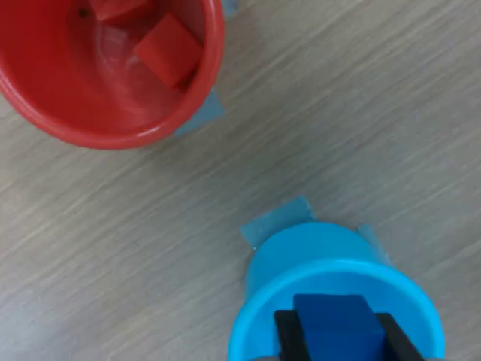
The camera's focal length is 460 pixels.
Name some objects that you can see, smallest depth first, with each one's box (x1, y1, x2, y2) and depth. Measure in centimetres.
- blue cup: [228, 222, 444, 361], 20.6 cm
- red cube: [134, 14, 203, 88], 21.9 cm
- red cup: [0, 0, 224, 149], 23.2 cm
- blue tape: [174, 89, 225, 136], 25.7 cm
- blue tape: [241, 196, 316, 250], 27.3 cm

